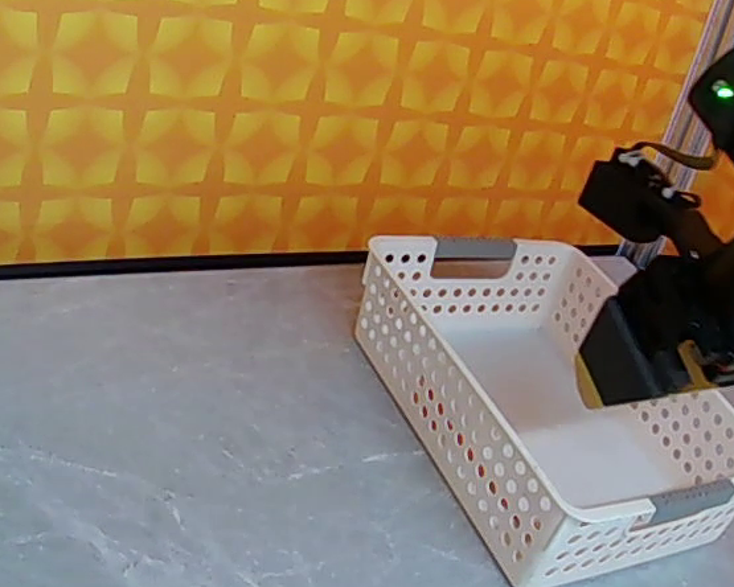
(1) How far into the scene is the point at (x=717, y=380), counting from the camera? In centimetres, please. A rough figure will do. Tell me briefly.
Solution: The point at (x=717, y=380) is at a depth of 43 cm.
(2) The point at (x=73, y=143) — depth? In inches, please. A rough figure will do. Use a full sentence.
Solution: The z-distance from the camera to the point at (x=73, y=143) is 25 in.
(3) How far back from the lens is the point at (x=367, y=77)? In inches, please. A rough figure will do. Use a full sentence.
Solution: Measured from the camera, the point at (x=367, y=77) is 29 in away.
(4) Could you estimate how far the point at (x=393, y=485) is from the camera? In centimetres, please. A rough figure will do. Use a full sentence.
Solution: The z-distance from the camera to the point at (x=393, y=485) is 57 cm.
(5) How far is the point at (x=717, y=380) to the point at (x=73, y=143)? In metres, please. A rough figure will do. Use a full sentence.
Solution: A straight line from the point at (x=717, y=380) to the point at (x=73, y=143) would be 0.48 m long.
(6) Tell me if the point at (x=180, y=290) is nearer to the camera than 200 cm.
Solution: yes
